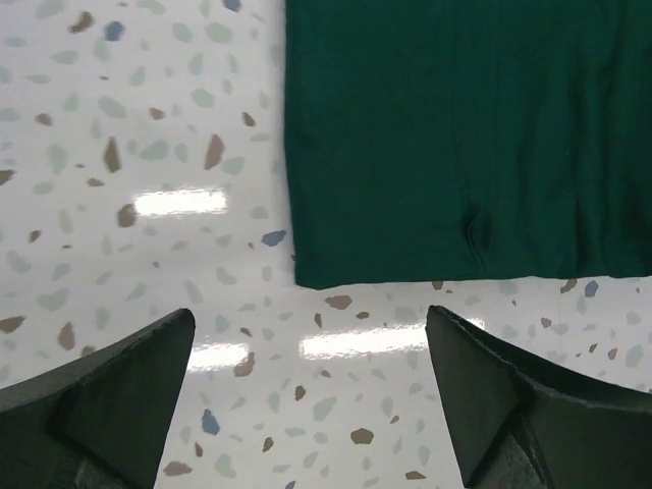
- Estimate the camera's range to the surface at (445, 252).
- ~13 in
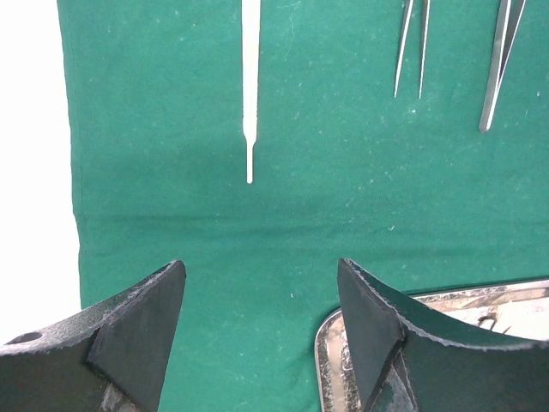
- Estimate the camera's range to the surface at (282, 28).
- ~9 in
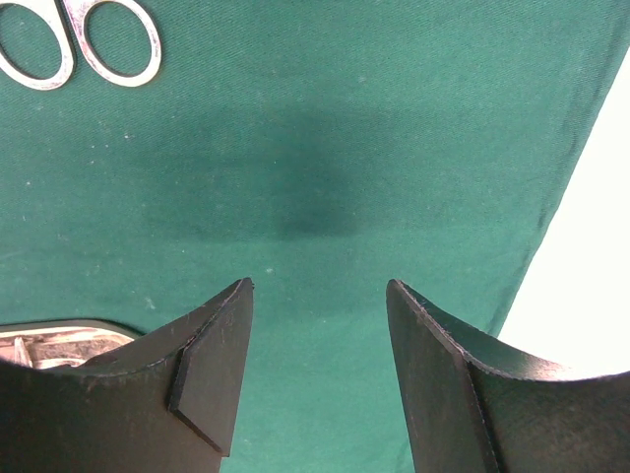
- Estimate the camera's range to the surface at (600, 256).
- ~8 in
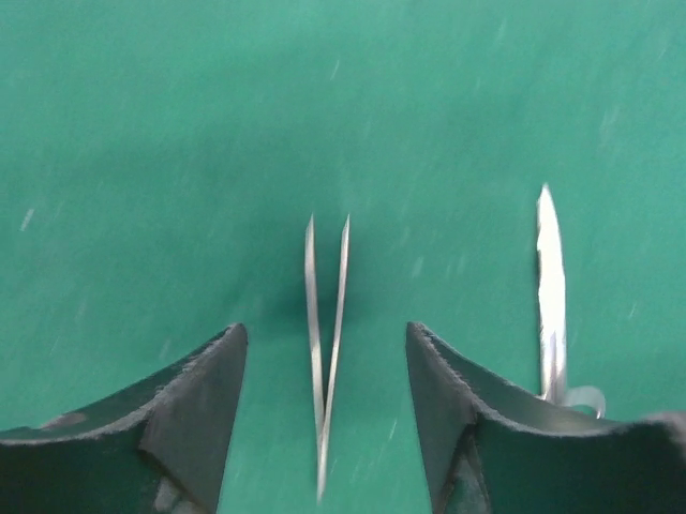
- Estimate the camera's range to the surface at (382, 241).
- ~7 in
